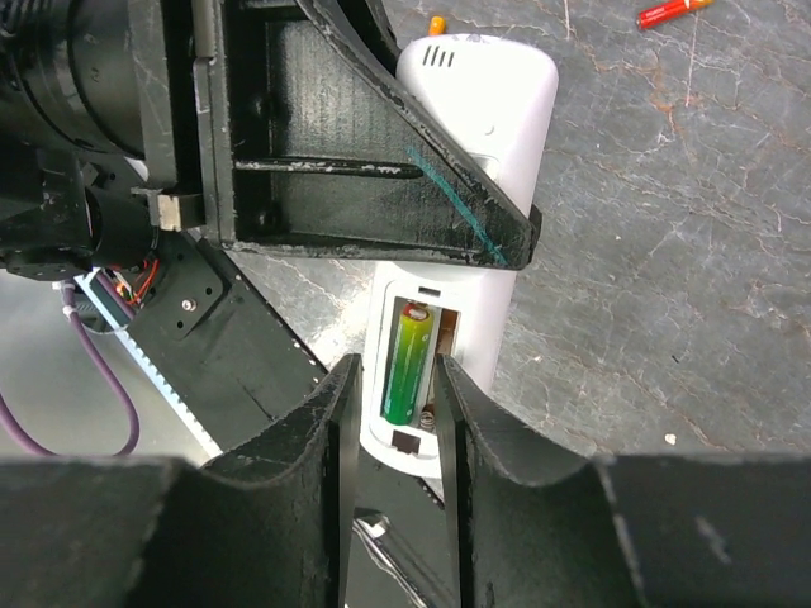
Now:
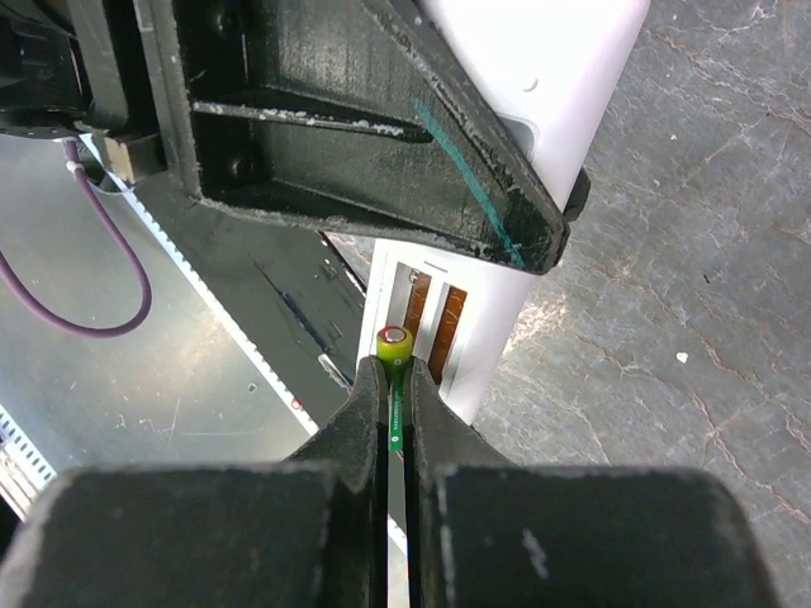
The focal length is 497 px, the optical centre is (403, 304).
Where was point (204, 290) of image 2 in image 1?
[192, 421]
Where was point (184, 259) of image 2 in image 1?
[173, 390]
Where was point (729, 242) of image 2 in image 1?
[687, 323]
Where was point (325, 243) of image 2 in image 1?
[312, 362]
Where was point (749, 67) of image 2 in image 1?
[666, 178]
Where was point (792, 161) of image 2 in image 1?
[721, 248]
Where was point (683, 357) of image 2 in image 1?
[672, 439]
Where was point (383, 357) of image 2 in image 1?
moved
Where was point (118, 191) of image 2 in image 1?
[111, 330]
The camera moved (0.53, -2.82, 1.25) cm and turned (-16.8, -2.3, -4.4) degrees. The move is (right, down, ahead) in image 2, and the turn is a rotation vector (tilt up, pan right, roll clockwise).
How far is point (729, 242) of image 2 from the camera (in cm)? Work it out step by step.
Same point in image 1: (687, 323)
Lens distortion: small
Corrected for the turn = (687, 323) rotated by (16.8, 2.3, 4.4) degrees = (725, 197)
Disparity in y = 197 − 242 = -45 px
Pixels from centre = 197 − 304 = -107 px
Depth = (focal length × move down − pixels from centre × move ahead) ÷ disparity = (497 × (-2.82) − (-107) × 1.25) ÷ (-45) = (-1401.54 − (-133.75)) ÷ (-45) = -1267.79 ÷ (-45) = 28.2 cm
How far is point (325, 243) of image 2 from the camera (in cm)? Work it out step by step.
Same point in image 1: (312, 362)
Lens distortion: small
Corrected for the turn = (312, 362) rotated by (16.8, 2.3, 4.4) degrees = (333, 209)
Disparity in y = 209 − 243 = -34 px
Pixels from centre = 209 − 304 = -95 px
Depth = (focal length × move down − pixels from centre × move ahead) ÷ disparity = (497 × (-2.82) − (-95) × 1.25) ÷ (-34) = (-1401.54 − (-118.75)) ÷ (-34) = -1282.79 ÷ (-34) = 37.7 cm
